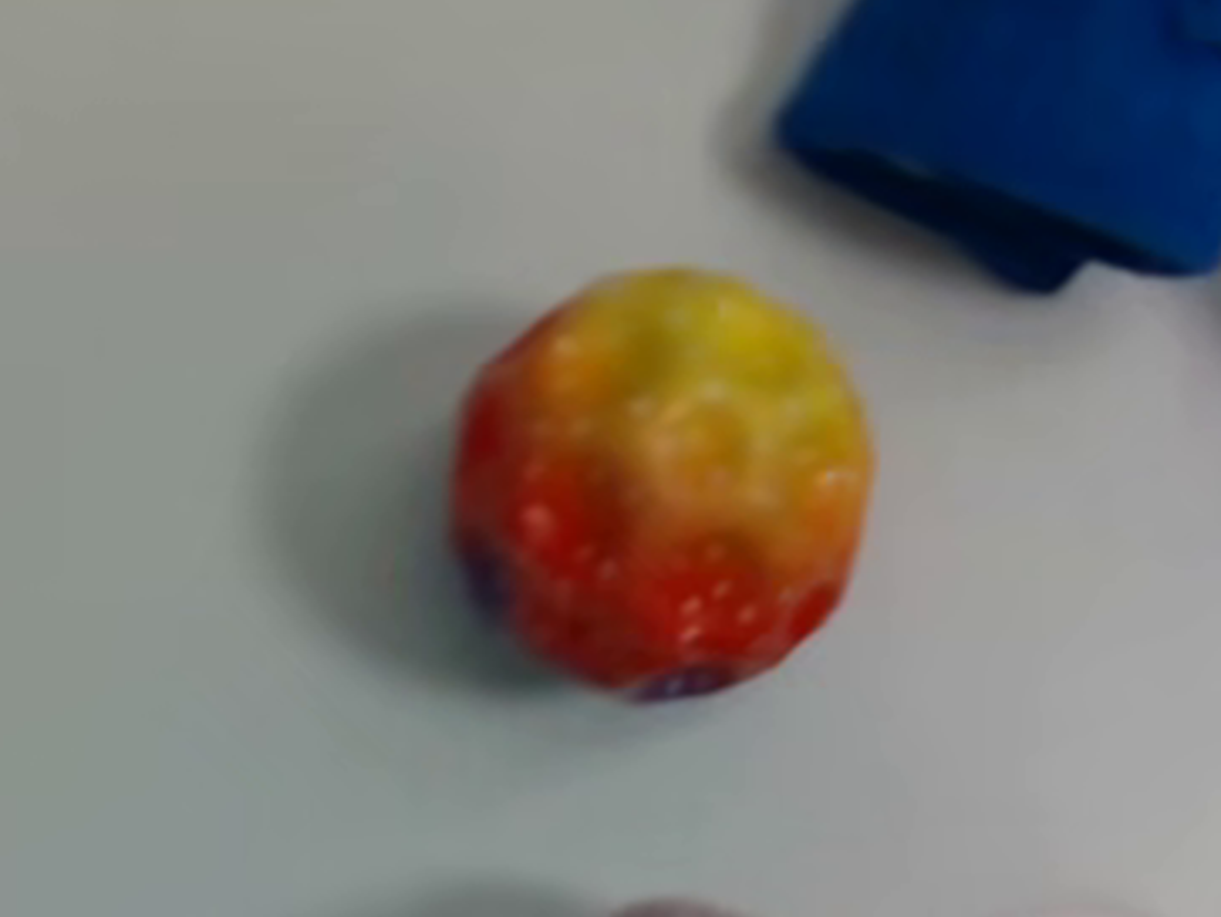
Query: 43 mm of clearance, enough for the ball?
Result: no
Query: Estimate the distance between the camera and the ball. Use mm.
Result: 318 mm
